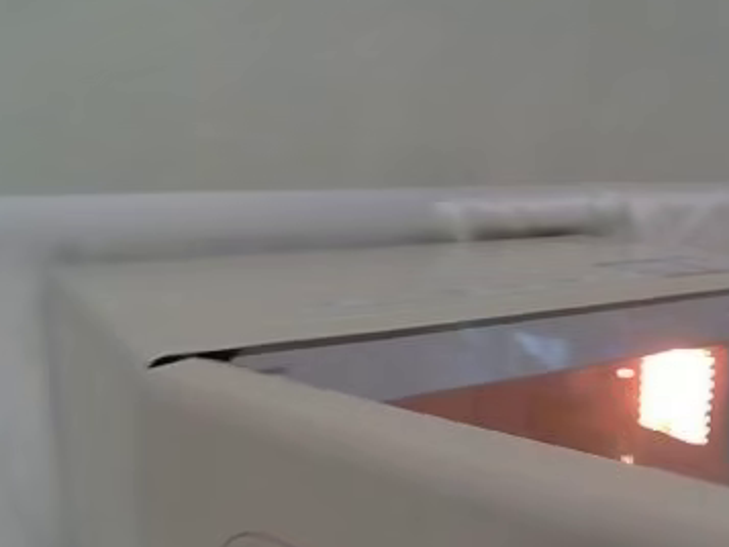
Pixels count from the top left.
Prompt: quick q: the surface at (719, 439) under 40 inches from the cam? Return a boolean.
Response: true

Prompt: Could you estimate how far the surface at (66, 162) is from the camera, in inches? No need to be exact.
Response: about 24 inches

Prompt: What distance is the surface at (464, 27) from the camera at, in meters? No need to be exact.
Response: about 0.77 meters

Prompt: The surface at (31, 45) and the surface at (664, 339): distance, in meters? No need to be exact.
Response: about 0.47 meters

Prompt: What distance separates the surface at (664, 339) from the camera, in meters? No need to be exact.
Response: about 0.38 meters

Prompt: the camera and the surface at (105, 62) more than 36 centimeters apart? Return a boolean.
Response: true

